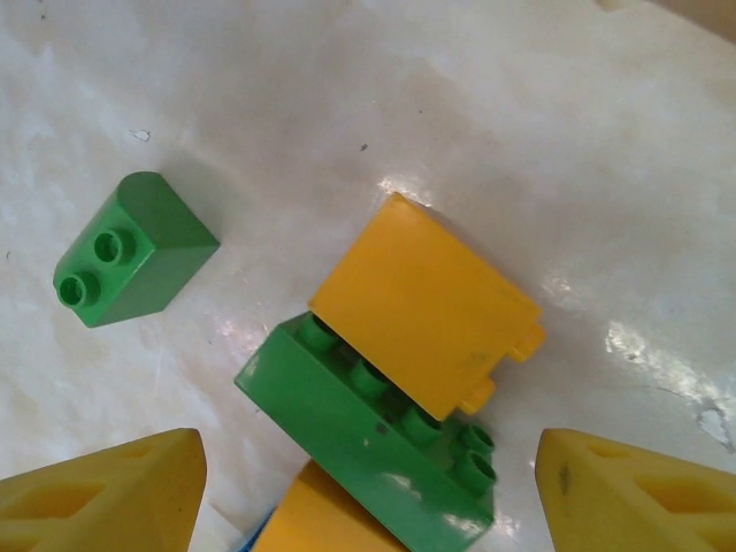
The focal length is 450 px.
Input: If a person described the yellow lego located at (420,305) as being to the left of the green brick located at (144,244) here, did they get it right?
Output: No
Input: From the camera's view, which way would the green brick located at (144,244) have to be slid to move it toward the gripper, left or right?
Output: Right
